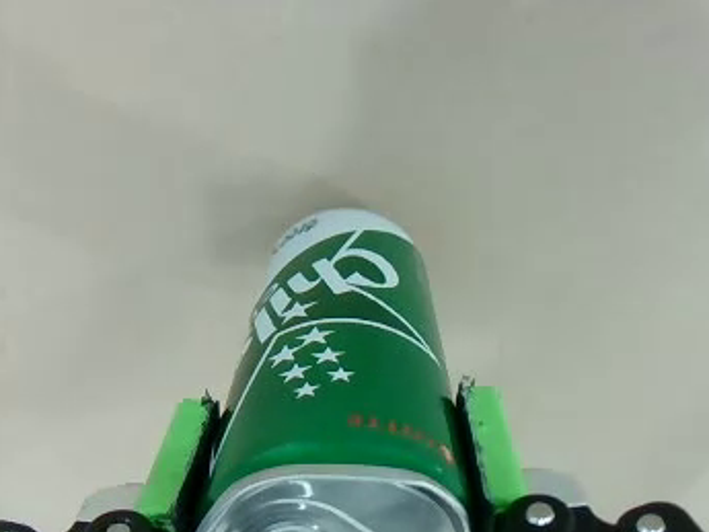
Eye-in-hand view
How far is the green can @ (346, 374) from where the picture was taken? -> 126 millimeters
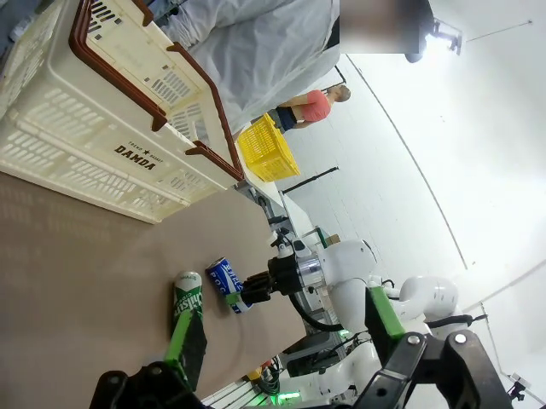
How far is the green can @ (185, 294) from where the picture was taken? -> 511 millimeters
